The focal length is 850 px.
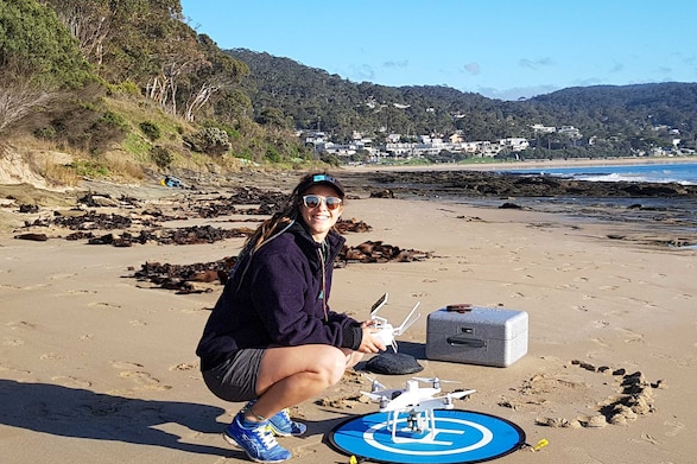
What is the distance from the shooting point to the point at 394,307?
24.1 feet

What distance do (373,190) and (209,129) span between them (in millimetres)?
15216

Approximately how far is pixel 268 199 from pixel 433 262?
13536mm

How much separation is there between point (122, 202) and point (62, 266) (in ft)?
30.9

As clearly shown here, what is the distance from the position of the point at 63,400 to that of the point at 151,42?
50191mm

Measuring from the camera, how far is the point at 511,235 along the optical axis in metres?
14.5

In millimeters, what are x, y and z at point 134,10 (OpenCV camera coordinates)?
(-12726, -13221, 49967)

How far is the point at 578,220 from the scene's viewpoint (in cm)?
1972

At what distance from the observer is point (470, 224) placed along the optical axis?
17.0 m

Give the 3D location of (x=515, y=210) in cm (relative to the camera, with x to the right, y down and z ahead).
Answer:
(457, -59, 2335)

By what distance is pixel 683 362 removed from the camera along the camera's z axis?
221 inches

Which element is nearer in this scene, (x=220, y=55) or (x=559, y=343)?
(x=559, y=343)

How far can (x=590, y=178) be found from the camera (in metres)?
67.8

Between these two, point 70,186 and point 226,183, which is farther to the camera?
point 226,183

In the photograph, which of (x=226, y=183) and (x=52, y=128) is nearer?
(x=52, y=128)

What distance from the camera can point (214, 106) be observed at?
72.3m

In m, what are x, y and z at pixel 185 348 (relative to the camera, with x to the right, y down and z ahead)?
(-1.12, 0.80, 5.84)

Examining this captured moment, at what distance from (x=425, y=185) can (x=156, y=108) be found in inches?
624

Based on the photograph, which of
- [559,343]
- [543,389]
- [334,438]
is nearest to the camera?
[334,438]

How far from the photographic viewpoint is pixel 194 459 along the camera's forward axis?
384 centimetres

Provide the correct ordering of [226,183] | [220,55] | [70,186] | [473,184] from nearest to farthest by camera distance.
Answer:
[70,186] < [226,183] < [473,184] < [220,55]

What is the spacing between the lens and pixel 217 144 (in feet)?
153

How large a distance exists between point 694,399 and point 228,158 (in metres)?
44.5
